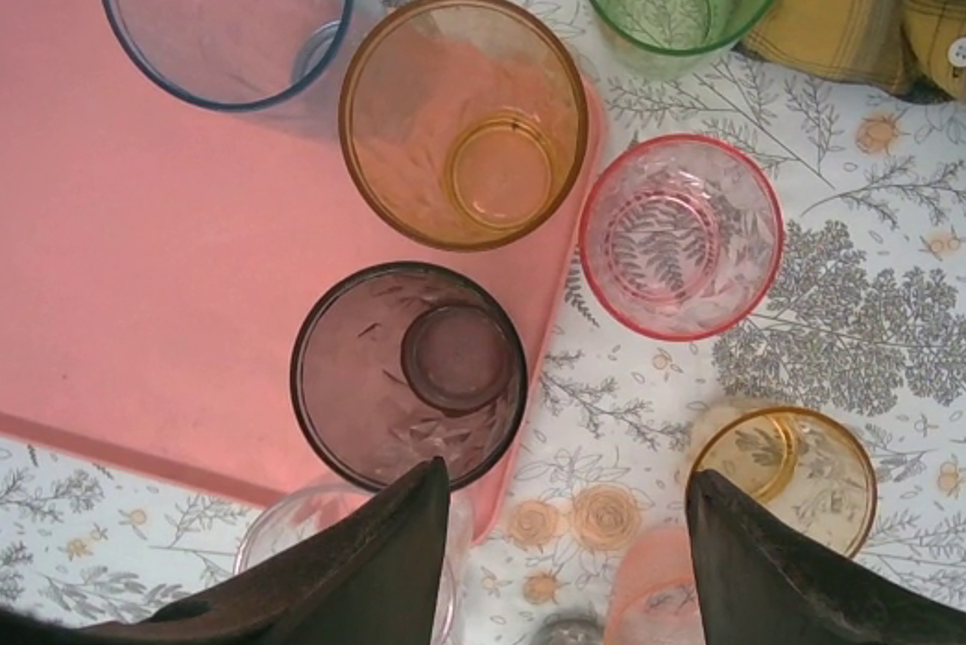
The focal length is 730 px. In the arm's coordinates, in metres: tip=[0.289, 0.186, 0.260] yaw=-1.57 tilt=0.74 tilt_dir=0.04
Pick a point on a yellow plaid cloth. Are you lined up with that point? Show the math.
Yellow plaid cloth: at (857, 13)
Going straight down, the gripper lands at: (588, 363)
Offset right in the picture ≈ 0.118 m
Offset up in the picture ≈ 0.161 m
Picture right, in the arm's axes = (cos(yaw), sin(yaw)) = (cos(-1.57), sin(-1.57)) = (0.001, -1.000)
Picture up, in the arm's axes = (-sin(yaw), cos(yaw)) = (1.000, 0.001)
Move = offset right * picture right + offset up * picture up = 0.118 * (0.001, -1.000) + 0.161 * (1.000, 0.001) = (0.161, -0.118) m
Goal = tip + move = (0.289, 0.186) + (0.161, -0.118) = (0.450, 0.068) m
Distance to move = sqrt(0.161^2 + (-0.118)^2) = 0.200 m
Lined up (within 0.02 m)? 0.200 >= 0.02, so no
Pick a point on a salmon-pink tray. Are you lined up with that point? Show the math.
Salmon-pink tray: at (163, 239)
Going straight down, the gripper lands at: (588, 363)
Offset right in the picture ≈ -0.227 m
Offset up in the picture ≈ 0.066 m
Picture right, in the arm's axes = (cos(yaw), sin(yaw)) = (cos(-1.57), sin(-1.57)) = (0.001, -1.000)
Picture up, in the arm's axes = (-sin(yaw), cos(yaw)) = (1.000, 0.001)
Move = offset right * picture right + offset up * picture up = -0.227 * (0.001, -1.000) + 0.066 * (1.000, 0.001) = (0.066, 0.227) m
Goal = tip + move = (0.289, 0.186) + (0.066, 0.227) = (0.355, 0.413) m
Distance to move = sqrt(0.066^2 + 0.227^2) = 0.236 m
Lined up (within 0.02 m)? 0.236 >= 0.02, so no
